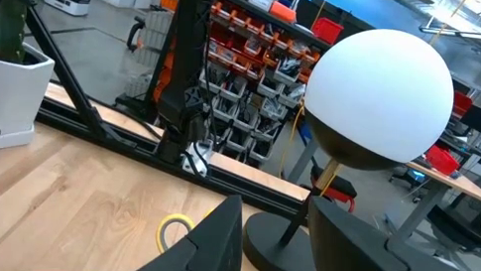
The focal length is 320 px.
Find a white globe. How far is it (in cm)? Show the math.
Position in the image: (380, 82)
Edge pixels: (353, 35), (404, 162)
Size in the image = √((404 − 353)² + (162 − 35)²) = 137 px
Physical size ≈ 18.3 cm
Depth = focal length × physical size ÷ size in the image = 320 × 18.3 ÷ 137 = 42.7 cm
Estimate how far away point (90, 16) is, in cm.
476.7
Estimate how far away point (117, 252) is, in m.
0.419
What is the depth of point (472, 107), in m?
3.573
